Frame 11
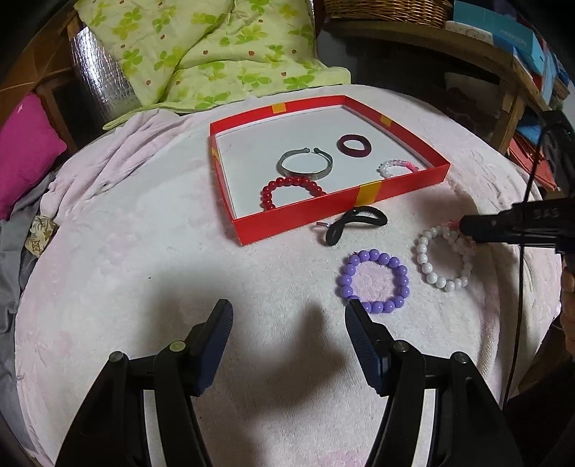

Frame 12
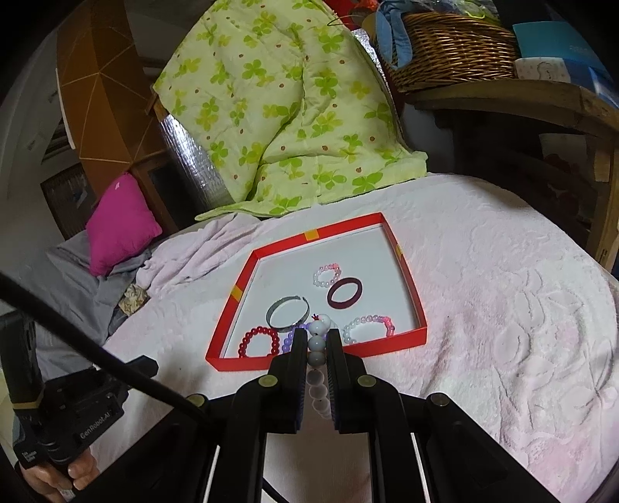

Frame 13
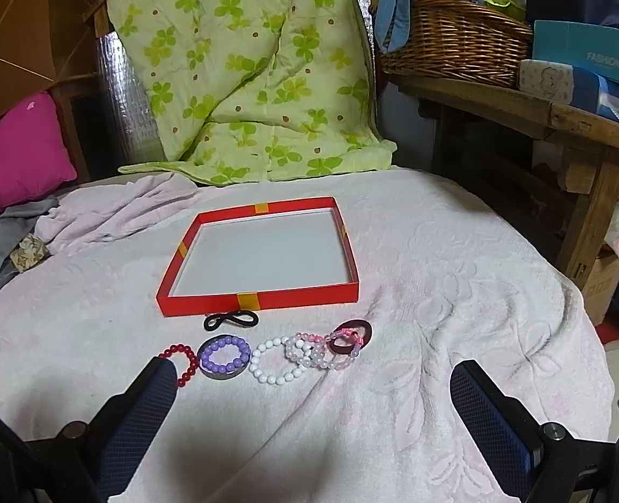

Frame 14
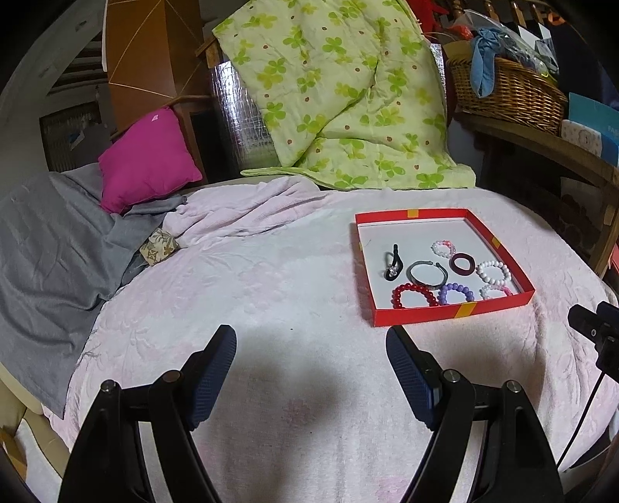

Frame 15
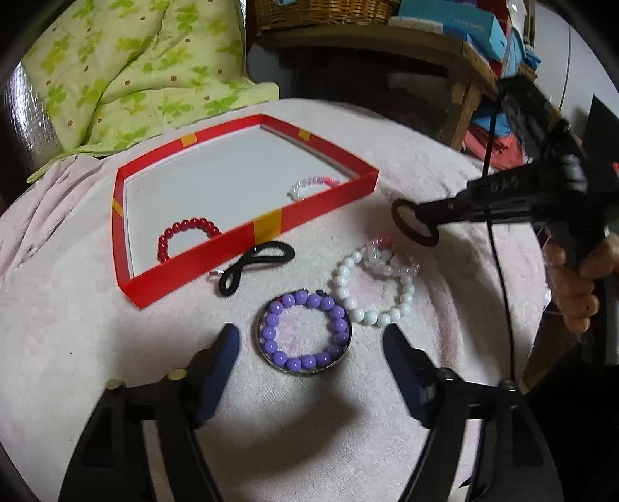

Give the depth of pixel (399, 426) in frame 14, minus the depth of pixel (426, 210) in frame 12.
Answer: -9.5 in
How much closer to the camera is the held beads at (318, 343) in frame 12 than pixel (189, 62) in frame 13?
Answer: 31.2 in
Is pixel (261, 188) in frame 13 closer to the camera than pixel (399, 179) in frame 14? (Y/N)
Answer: N
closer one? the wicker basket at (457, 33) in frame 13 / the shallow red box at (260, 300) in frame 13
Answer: The shallow red box
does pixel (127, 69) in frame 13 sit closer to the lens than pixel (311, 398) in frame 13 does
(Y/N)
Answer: N
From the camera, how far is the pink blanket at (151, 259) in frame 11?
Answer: 8.1 in
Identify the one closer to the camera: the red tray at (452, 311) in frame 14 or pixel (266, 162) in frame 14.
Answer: The red tray at (452, 311) in frame 14
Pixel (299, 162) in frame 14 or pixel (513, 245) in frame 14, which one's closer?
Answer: Pixel (513, 245) in frame 14
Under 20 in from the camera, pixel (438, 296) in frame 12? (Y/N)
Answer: Y
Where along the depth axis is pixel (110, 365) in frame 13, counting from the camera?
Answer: 13.7 in
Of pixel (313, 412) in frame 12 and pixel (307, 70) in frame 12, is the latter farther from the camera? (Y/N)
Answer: Y
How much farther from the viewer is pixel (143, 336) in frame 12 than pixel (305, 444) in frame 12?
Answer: 10.4 in
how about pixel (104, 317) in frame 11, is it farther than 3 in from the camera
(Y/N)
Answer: Y
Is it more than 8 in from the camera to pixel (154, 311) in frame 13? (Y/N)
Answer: Y
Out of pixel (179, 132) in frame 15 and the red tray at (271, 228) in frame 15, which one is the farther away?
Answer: Pixel (179, 132) in frame 15
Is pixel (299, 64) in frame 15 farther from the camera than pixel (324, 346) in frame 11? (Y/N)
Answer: Y
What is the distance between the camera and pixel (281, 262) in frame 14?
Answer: 16.9 in
